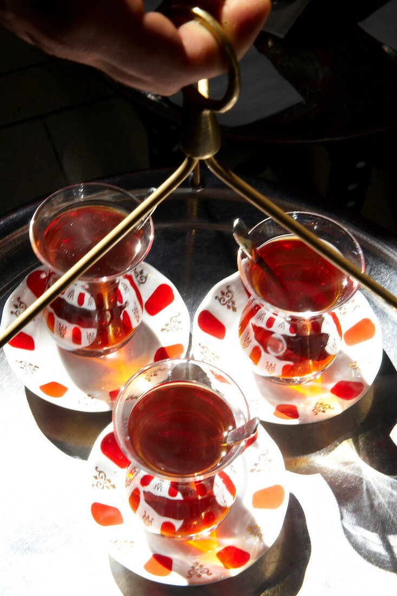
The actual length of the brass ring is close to 3.9 cm.
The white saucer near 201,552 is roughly 9.9 cm across.
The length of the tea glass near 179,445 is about 9.3 cm.
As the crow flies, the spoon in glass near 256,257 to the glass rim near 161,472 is 13.0 cm.
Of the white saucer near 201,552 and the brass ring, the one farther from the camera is the white saucer.
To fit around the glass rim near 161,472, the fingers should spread 6.7 cm.
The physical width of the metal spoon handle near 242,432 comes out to 0.7 cm.
